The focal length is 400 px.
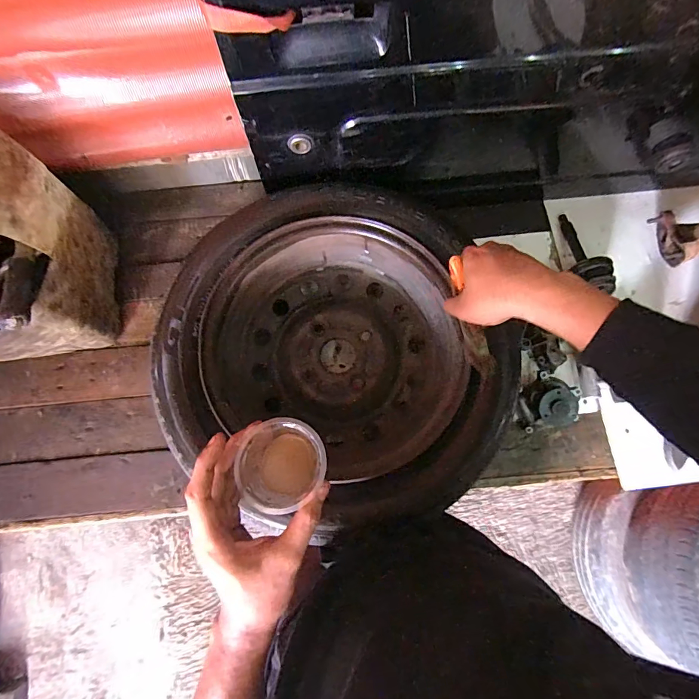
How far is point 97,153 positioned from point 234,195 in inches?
9.57

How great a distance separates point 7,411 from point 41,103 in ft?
1.708

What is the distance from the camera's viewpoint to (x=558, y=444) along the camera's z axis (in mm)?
710

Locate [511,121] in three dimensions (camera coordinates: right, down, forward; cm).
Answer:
(32.9, -46.3, 81.4)

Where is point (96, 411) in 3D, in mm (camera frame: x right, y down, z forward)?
(-454, 111, 719)

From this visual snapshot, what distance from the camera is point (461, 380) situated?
1.833 feet

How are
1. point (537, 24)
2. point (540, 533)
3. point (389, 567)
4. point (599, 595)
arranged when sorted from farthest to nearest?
point (540, 533) > point (599, 595) > point (537, 24) > point (389, 567)

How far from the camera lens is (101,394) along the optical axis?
0.726m

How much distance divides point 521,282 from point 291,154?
0.409m

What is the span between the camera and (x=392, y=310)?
2.286ft

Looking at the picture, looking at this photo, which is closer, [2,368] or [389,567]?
[389,567]

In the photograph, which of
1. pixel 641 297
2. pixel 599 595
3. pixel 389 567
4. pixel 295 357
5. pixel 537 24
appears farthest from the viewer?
pixel 599 595

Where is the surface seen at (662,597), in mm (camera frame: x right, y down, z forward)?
(668, 529, 855)

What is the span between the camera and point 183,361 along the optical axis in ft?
1.886

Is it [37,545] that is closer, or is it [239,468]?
[239,468]

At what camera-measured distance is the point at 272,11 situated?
1.350 ft

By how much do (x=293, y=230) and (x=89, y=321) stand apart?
1.214 feet

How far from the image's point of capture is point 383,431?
63.7cm

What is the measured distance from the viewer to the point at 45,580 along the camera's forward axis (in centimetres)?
131.2

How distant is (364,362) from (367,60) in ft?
1.361

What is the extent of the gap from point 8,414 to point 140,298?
30.7cm

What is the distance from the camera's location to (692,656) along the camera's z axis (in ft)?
2.689

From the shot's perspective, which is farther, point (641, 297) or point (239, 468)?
point (641, 297)
